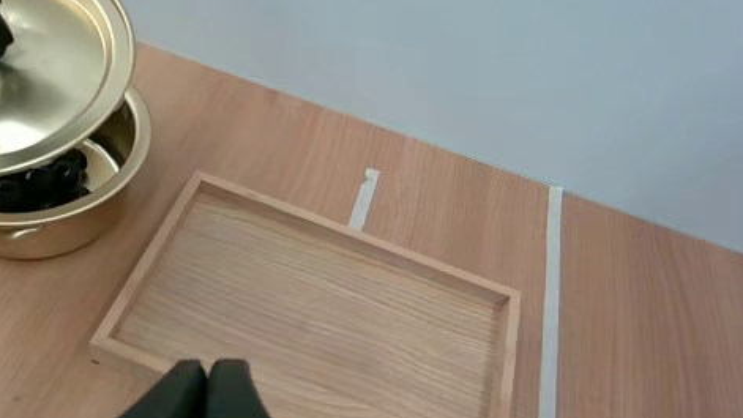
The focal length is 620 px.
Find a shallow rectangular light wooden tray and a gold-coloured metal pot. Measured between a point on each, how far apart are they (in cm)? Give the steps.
Shallow rectangular light wooden tray: at (376, 347), depth ≈ 41.8 cm
Gold-coloured metal pot: at (115, 150), depth ≈ 42.8 cm
Gap in the image plane ≈ 22.5 cm
Depth gap = 42.8 − 41.8 = 1.0 cm
Straight-line distance = √(gap in the image plane² + depth gap²) = √(22.5² + 1.0²) = 22.5 cm
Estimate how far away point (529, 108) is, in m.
0.51
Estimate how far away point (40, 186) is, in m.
0.39
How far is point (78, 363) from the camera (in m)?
0.39
